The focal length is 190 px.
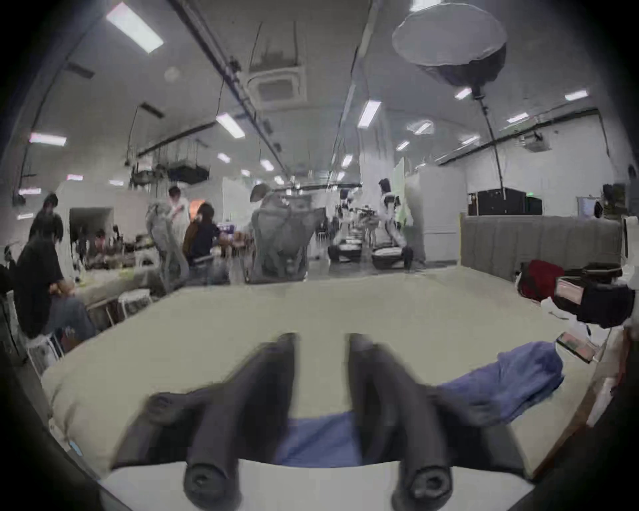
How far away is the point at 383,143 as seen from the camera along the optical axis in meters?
5.384

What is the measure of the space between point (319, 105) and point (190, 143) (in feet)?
16.750

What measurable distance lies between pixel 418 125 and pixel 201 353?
28.686 ft

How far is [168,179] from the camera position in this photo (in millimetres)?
5314

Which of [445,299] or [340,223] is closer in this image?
[445,299]

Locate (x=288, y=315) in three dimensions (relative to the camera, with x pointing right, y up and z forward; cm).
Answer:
(-12.1, -22.6, 68.6)

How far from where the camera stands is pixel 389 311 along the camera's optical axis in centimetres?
64.3

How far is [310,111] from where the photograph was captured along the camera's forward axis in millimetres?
5432

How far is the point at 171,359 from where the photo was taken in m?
0.382

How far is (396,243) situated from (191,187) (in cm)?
758.7

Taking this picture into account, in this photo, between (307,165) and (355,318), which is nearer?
(355,318)

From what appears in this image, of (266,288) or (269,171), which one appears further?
(269,171)

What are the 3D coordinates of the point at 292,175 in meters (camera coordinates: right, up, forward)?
(-1.185, 3.505, 7.680)

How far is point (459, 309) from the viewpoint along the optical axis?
0.559 metres

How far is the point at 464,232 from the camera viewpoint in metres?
1.056

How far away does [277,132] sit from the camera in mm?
6644

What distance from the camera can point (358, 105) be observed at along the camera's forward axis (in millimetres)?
5071

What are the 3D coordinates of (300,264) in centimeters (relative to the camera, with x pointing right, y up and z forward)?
(-15.5, -6.5, 148.6)

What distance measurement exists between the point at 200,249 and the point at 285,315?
1313mm

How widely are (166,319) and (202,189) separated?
7364mm

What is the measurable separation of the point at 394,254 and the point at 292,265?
6.895ft

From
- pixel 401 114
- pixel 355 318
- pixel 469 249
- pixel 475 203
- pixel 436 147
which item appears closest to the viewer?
pixel 355 318

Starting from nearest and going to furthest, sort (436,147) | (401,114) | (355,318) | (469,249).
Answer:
1. (355,318)
2. (469,249)
3. (401,114)
4. (436,147)
